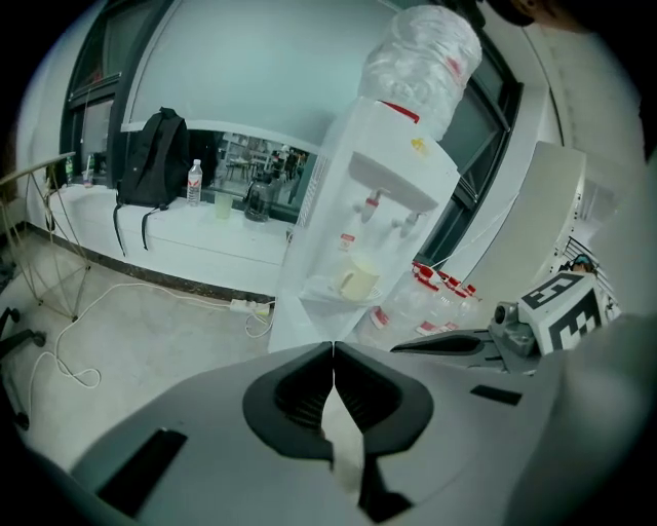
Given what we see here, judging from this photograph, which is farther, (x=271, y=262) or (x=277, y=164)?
(x=277, y=164)

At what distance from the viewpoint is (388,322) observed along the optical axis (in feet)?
2.291

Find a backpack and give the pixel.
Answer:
(154, 153)

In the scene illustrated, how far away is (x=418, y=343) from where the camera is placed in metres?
0.150

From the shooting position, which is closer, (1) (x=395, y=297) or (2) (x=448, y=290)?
(1) (x=395, y=297)

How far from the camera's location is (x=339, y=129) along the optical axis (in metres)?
0.240

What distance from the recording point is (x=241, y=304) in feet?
2.221

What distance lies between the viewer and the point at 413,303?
63.5 cm

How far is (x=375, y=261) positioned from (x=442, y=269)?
4.083ft

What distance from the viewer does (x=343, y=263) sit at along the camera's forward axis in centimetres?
39.1

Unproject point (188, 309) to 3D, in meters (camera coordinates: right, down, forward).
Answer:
(-0.660, 0.215, 0.560)

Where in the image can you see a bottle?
[421, 58]

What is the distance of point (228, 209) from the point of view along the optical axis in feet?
1.879

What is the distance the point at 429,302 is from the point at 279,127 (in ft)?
3.692

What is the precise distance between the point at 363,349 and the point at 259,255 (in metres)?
0.605

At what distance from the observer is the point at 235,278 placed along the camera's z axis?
63.7 cm

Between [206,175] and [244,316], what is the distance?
2.810 ft

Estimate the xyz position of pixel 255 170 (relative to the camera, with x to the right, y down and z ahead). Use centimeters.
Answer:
(-44.8, -56.0, 79.6)

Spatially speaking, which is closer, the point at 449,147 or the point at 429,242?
the point at 449,147
